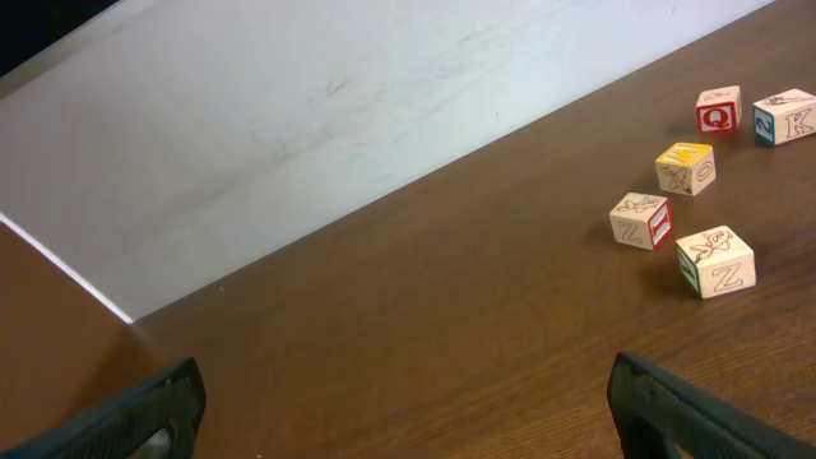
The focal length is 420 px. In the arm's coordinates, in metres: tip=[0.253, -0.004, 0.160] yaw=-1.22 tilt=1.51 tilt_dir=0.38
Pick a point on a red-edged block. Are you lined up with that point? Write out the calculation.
Red-edged block: pixel (718, 102)
Spot straight below the gripper: below the image
Gap right in the image ≈ 0.252 m
Gap up in the image ≈ 0.321 m
Image right, in the arm's axes = (cos(yaw), sin(yaw)) = (cos(-1.22), sin(-1.22)) = (0.344, -0.939)
Image up, in the arm's axes = (-sin(yaw), cos(yaw)) = (0.939, 0.344)
Move = gap right · image right + gap up · image up = 0.252 · (0.344, -0.939) + 0.321 · (0.939, 0.344) = (0.388, -0.126) m
Goal = tip + move = (0.253, -0.004) + (0.388, -0.126) = (0.641, -0.130) m
Distance to move = √(0.388² + (-0.126)²) = 0.408 m
Lined up (within 0.02 m)? 0.408 ≥ 0.02, so no
